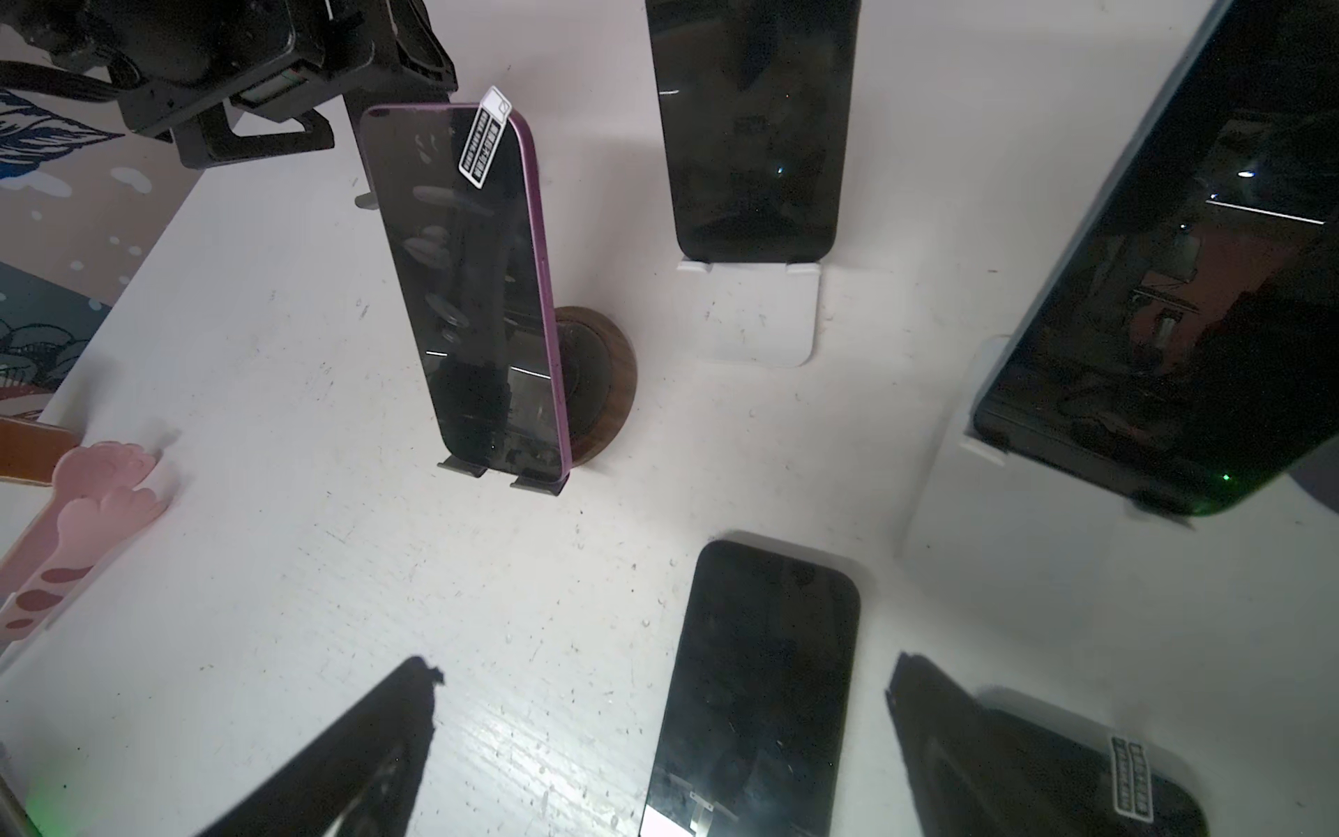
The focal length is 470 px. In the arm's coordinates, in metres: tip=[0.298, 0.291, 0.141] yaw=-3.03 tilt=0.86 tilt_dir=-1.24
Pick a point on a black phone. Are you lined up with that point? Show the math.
Black phone: at (755, 62)
Where the gripper would land if lowered vertically: (735, 642)
Offset right in the image ≈ 0.027 m
Offset up in the image ≈ 0.181 m
Image right, in the arm's axes = (cos(yaw), sin(yaw)) = (cos(-3.03), sin(-3.03)) = (-0.994, -0.111)
Image up, in the arm's axes = (-sin(yaw), cos(yaw)) = (0.111, -0.994)
Move = offset right · image right + offset up · image up = 0.027 · (-0.994, -0.111) + 0.181 · (0.111, -0.994) = (-0.007, -0.183) m
Target = tip + move = (0.298, 0.291) + (-0.007, -0.183) = (0.291, 0.108) m
Length of the move = √((-0.007)² + (-0.183)²) = 0.183 m
Lined up (within 0.02 m)? 0.183 ≥ 0.02, so no
